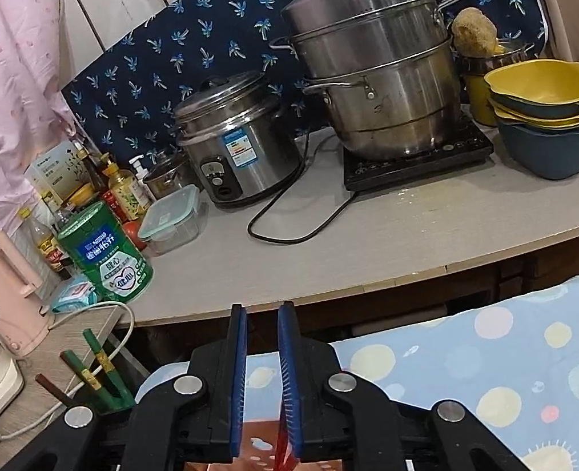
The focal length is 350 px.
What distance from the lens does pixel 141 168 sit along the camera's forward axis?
104.1 cm

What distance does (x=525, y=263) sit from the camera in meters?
0.57

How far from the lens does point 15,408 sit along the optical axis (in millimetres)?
438

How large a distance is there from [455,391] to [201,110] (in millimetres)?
656

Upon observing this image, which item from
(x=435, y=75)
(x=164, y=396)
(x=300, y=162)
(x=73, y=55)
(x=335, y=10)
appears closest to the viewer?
(x=164, y=396)

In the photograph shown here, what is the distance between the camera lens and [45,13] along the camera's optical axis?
78.9cm

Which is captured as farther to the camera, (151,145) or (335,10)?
(151,145)

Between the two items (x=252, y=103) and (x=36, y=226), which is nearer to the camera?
(x=252, y=103)

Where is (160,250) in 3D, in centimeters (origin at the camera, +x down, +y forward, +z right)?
(3.3, 75.5, -28.8)

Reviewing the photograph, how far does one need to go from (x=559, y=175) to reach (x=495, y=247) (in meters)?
0.19

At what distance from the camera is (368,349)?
0.41 metres

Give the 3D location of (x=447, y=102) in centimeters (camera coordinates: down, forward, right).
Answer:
(-22.8, 54.3, 27.9)

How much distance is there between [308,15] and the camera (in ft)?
1.61

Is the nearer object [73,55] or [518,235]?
[518,235]

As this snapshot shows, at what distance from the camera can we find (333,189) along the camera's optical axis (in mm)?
706

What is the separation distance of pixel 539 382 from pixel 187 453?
1.198 ft

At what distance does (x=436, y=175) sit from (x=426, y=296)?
0.721ft

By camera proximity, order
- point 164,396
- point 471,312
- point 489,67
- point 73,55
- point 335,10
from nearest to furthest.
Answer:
1. point 164,396
2. point 471,312
3. point 335,10
4. point 489,67
5. point 73,55

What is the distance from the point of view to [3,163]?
77.2 centimetres

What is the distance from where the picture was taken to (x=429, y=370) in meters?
0.35

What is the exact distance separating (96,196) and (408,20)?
0.89 meters

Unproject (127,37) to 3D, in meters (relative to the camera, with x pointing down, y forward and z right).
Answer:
(-0.581, 0.839, -0.462)

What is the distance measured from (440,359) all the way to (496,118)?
416mm
